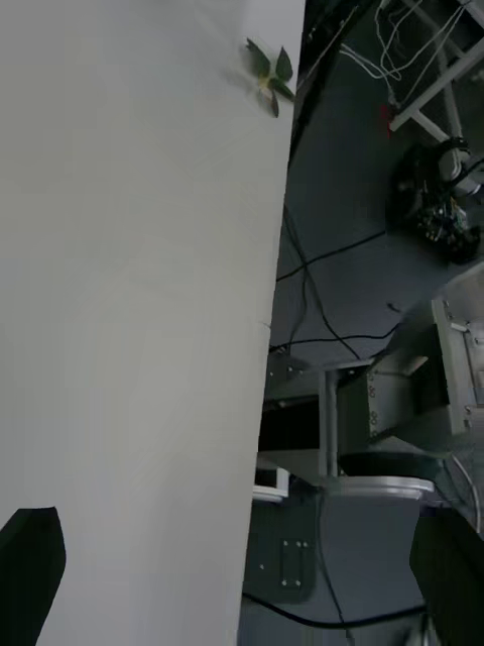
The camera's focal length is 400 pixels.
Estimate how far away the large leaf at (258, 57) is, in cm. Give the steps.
Real size ≈ 4.8 cm
Endpoints: (255, 44), (264, 76)
Apparent size = √((264 - 255)² + (76 - 44)²) = 33 px
Distance from the camera = focal length · real size / apparent size = 400 · 4.8 / 33 = 58.2 cm
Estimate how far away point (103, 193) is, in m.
0.343
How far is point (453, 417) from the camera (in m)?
0.345
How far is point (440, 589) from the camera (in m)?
0.092
